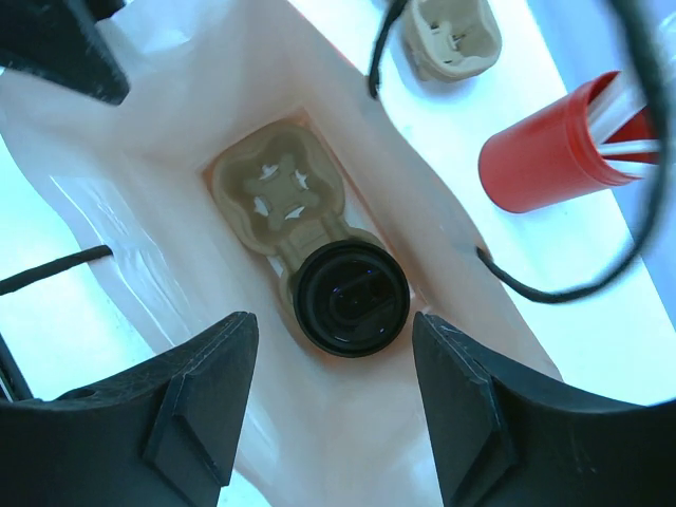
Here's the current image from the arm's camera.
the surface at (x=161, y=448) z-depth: 7 cm
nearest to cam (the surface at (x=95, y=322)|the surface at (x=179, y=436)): the surface at (x=179, y=436)
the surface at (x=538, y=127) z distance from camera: 42 cm
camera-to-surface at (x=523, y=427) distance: 6 cm
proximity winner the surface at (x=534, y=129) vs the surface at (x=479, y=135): the surface at (x=534, y=129)
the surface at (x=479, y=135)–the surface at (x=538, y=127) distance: 10 cm
